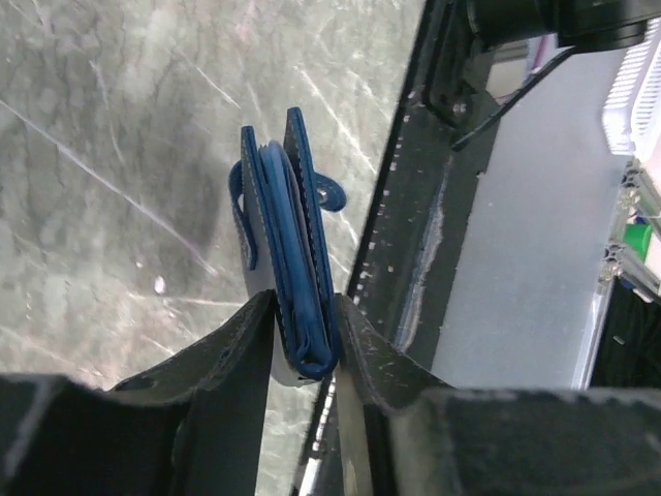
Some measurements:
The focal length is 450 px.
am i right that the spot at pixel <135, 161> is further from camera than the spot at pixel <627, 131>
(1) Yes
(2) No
(2)
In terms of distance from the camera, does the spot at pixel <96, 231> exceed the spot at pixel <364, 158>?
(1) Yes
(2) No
(2)
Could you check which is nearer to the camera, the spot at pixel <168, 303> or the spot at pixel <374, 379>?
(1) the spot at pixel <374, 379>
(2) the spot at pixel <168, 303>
(1)
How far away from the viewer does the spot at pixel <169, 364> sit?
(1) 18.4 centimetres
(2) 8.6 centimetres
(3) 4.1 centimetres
(2)
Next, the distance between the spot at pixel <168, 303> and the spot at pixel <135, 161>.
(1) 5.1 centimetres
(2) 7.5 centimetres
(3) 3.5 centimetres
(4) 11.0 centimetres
(2)
